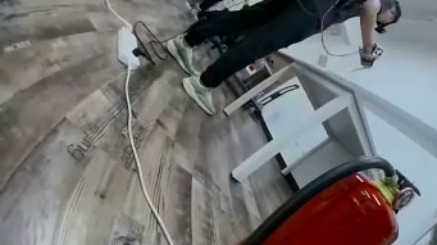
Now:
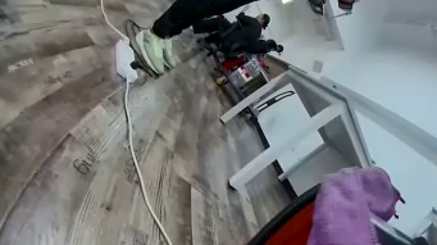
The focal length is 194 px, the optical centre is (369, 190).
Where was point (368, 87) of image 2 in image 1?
[374, 82]
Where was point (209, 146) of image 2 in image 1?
[212, 137]
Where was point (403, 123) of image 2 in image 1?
[409, 119]
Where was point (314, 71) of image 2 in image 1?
[319, 65]
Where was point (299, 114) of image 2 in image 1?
[303, 108]
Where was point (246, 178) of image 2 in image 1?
[249, 171]
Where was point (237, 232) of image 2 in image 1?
[239, 225]
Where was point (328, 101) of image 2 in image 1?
[335, 93]
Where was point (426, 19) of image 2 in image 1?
[433, 15]
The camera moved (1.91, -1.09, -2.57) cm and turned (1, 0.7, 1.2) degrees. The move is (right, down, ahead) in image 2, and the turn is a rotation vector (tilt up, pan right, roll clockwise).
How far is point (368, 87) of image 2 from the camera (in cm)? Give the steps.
In image 1: (374, 82)
Lens distortion: too large to triangulate
Estimated depth ≈ 245.0 cm
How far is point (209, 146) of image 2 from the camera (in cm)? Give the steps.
In image 1: (212, 137)
Lens distortion: too large to triangulate
Estimated depth ≈ 84.3 cm
